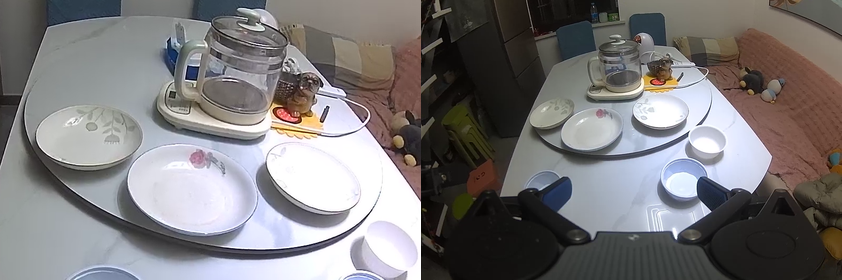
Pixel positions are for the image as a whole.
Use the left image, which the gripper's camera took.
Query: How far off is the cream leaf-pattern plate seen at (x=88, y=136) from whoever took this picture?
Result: Roughly 776 mm.
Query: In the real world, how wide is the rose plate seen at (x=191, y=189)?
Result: I'd estimate 207 mm.
